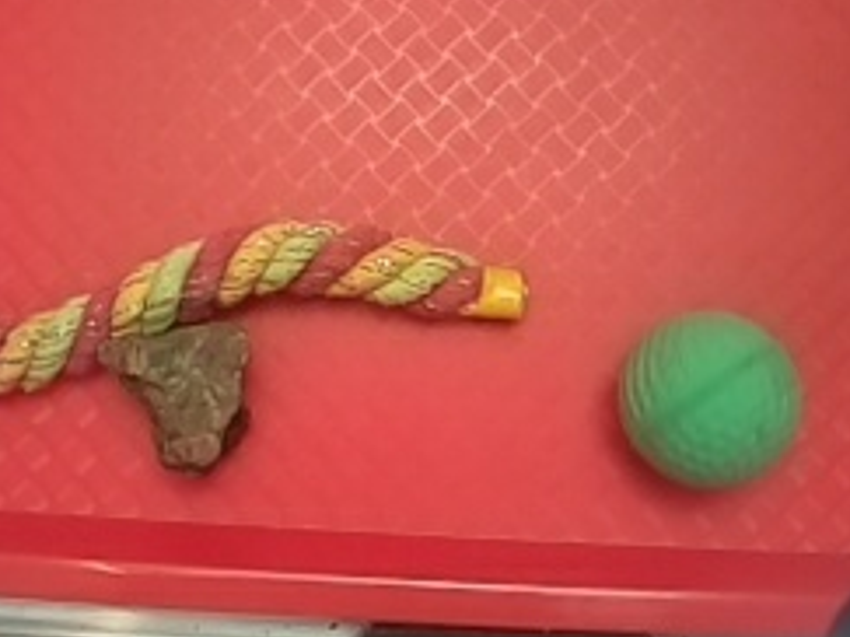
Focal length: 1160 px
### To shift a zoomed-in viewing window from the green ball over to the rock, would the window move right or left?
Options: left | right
left

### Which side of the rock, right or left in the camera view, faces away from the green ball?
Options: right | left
left

